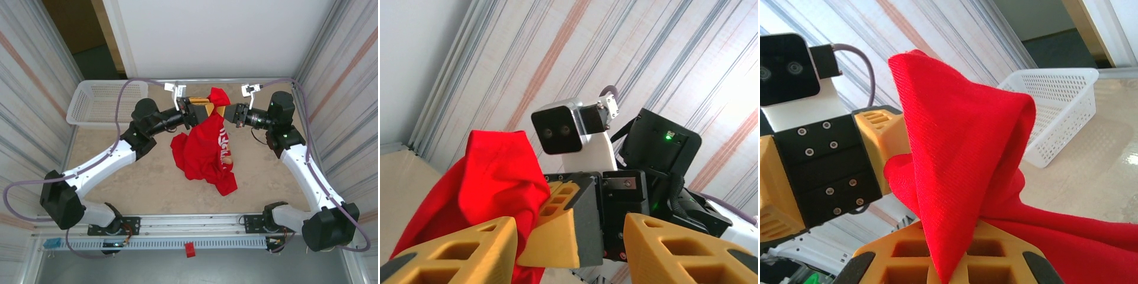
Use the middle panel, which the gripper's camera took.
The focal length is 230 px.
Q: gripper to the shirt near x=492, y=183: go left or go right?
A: Left
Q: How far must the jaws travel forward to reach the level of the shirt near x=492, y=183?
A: 2.9 centimetres
